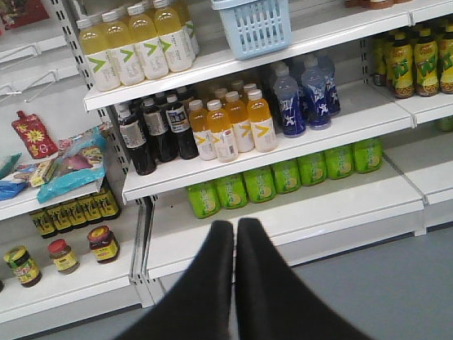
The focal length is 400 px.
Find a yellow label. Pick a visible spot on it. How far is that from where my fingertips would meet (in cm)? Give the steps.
Where the fingertips would meet: at (235, 247), depth ≈ 12.0 cm
Yellow label: at (109, 252), depth ≈ 127.6 cm
Forward = object depth - fingertip depth = 127.6 - 12.0 = 115.6 cm
Right of the fingertips ≈ -39.5 cm
Down from the fingertips ≈ 30.1 cm
Straight-line distance = sqrt(forward^2 + right^2 + down^2) = sqrt(115.6^2 + (-39.5)^2 + 30.1^2) = 125.8 cm
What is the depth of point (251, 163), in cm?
112.2
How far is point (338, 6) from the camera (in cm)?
132.6
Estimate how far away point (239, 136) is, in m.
1.11
